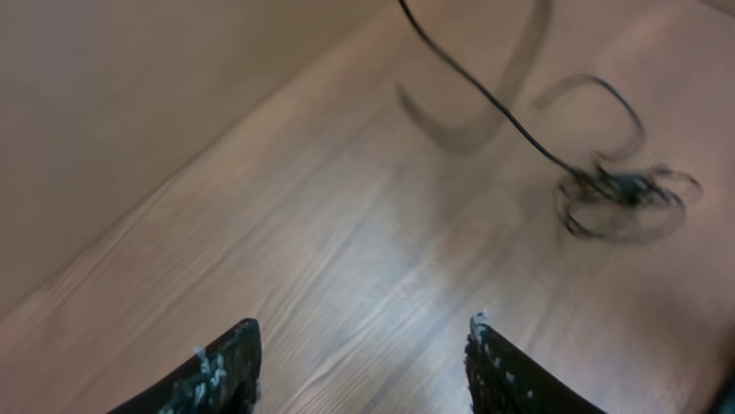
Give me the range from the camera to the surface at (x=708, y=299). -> 48.7 cm
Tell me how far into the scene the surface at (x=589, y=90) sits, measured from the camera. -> 61.6 cm
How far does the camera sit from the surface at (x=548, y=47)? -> 65.2 cm
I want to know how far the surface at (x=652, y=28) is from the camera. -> 65.7 cm
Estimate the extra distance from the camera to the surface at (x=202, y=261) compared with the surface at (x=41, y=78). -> 16.0 cm
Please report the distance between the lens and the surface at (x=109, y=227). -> 56.8 cm
